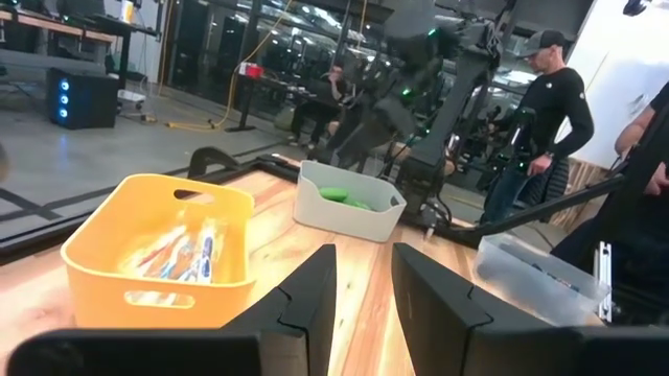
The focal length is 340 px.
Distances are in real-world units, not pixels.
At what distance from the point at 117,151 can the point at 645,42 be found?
4.903 meters

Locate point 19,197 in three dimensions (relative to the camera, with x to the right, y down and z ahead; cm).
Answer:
(-185.5, 3.9, 195.7)

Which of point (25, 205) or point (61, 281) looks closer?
point (61, 281)

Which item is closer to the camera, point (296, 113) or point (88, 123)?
point (88, 123)

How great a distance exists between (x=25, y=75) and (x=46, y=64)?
0.423 meters

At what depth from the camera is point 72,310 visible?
296 millimetres

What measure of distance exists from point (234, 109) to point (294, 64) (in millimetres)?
1062

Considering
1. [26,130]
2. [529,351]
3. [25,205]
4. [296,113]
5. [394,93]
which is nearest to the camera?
[529,351]

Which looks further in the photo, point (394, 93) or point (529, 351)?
point (394, 93)

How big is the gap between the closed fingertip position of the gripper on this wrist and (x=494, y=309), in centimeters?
5.0

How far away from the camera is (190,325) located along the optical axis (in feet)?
0.890

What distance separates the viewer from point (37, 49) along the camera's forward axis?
130.29 inches

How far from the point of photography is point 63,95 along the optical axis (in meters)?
3.122

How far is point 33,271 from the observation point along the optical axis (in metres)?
0.324

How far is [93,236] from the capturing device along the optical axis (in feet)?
0.979

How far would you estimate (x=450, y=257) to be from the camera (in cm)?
65.2

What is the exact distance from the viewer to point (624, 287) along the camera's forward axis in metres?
0.694

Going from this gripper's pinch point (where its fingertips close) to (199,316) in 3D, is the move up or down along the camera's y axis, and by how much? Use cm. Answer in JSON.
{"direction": "down", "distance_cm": 8.2}

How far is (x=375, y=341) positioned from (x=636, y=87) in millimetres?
4106

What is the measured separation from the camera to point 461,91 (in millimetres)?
703

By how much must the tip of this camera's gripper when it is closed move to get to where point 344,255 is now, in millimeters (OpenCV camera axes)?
(2, 83, 432)

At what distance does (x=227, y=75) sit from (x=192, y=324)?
485.6 centimetres

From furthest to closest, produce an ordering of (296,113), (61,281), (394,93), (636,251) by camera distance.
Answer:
1. (296,113)
2. (636,251)
3. (394,93)
4. (61,281)

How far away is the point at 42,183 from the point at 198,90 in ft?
9.768

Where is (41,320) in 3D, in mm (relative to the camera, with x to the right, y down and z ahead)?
(-247, 108, 279)

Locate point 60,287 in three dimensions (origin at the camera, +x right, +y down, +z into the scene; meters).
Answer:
(-0.261, 0.091, 0.315)

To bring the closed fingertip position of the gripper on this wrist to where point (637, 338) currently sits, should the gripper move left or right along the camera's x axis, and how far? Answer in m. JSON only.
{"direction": "right", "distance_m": 0.021}
